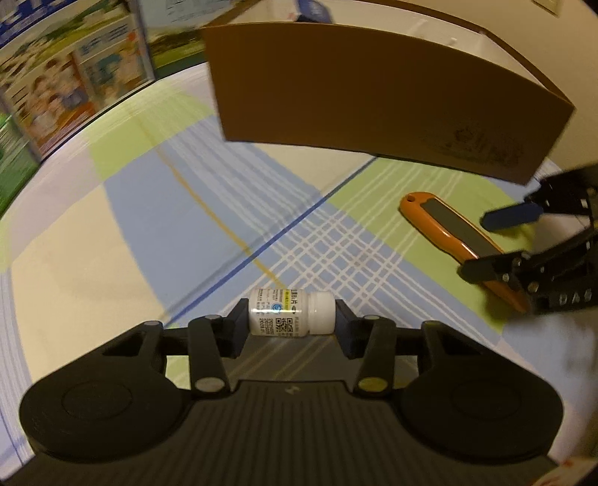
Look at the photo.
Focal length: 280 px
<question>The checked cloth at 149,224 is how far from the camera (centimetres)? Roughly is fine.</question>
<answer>20 cm.</answer>
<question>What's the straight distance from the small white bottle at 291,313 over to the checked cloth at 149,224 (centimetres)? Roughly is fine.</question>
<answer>14 cm.</answer>
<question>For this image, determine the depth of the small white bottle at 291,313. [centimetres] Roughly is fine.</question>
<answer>13 cm.</answer>
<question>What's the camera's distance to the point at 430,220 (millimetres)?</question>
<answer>187 mm.</answer>
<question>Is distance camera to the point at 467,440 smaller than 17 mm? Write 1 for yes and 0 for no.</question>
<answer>0</answer>
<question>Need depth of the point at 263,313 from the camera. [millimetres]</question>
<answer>132 mm.</answer>
